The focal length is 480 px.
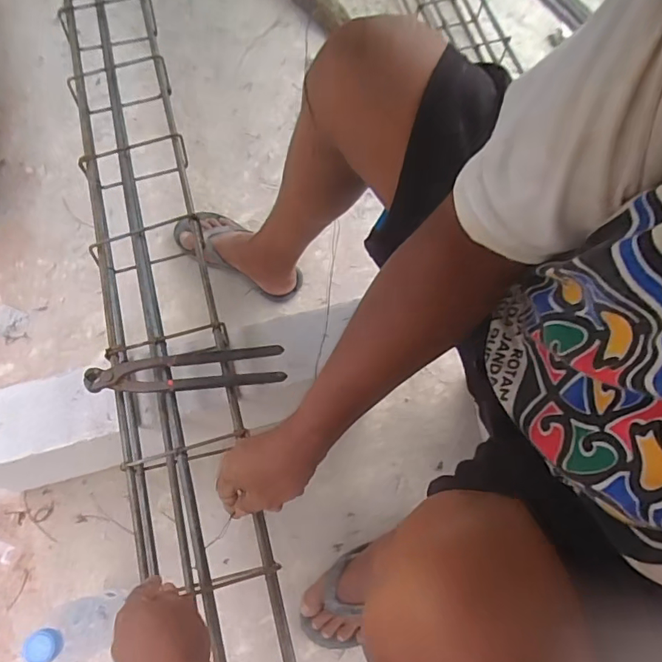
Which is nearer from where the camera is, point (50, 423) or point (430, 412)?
point (50, 423)

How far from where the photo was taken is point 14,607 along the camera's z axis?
0.66 metres

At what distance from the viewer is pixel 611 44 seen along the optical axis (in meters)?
0.26

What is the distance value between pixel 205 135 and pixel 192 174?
9.6 cm

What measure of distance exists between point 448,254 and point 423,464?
497mm

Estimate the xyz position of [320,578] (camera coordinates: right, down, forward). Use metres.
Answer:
(-0.018, 0.361, 0.688)

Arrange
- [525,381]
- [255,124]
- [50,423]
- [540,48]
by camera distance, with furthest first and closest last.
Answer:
[540,48] > [255,124] > [50,423] > [525,381]

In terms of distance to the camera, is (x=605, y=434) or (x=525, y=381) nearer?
(x=605, y=434)

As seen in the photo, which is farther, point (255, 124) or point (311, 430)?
point (255, 124)

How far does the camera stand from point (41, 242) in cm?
89.6

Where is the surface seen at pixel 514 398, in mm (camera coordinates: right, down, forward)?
(134, 52, 377)

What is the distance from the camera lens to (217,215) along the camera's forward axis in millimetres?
916

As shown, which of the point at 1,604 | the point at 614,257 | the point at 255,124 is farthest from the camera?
the point at 255,124

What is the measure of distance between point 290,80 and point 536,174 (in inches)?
36.01

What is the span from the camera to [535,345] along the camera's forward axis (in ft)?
1.22

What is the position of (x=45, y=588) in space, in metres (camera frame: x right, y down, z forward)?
(-0.436, 0.393, 0.669)

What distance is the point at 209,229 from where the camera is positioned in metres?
0.88

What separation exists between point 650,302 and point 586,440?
0.320ft

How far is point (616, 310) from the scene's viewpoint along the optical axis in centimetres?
29.8

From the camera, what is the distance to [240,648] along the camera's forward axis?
0.67m

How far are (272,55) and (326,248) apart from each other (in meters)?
0.52

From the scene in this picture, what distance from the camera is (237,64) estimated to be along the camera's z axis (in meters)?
1.12

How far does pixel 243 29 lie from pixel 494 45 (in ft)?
1.85
